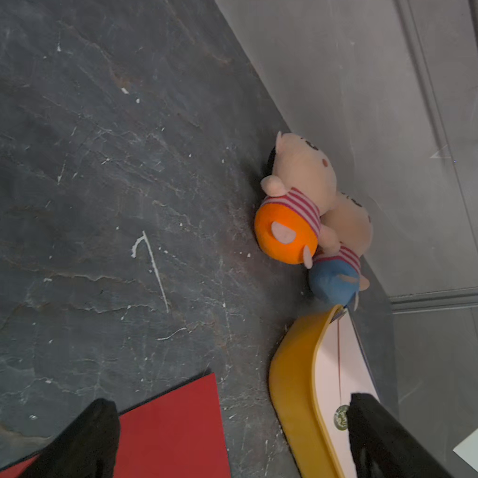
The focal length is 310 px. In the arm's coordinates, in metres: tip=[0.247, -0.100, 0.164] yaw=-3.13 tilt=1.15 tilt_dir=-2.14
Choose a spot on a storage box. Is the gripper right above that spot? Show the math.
Storage box: pixel (295, 409)
Going straight down, the gripper lands at: (27, 401)
Offset right in the picture ≈ 0.245 m
Offset up in the picture ≈ -0.016 m
Picture right, in the arm's axes = (cos(yaw), sin(yaw)) = (cos(-3.13), sin(-3.13)) = (-1.000, -0.012)
Picture up, in the arm's axes = (-sin(yaw), cos(yaw)) = (0.012, -1.000)
Move = offset right × picture right + offset up × picture up = 0.245 × (-1.000, -0.012) + (-0.016) × (0.012, -1.000) = (-0.245, 0.013) m
New position = tip + move = (0.247, -0.100) + (-0.245, 0.013) = (0.002, -0.087) m
Distance to move = √((-0.245)² + 0.013²) = 0.245 m
Lined up (within 0.02 m)? 0.245 ≥ 0.02, so no
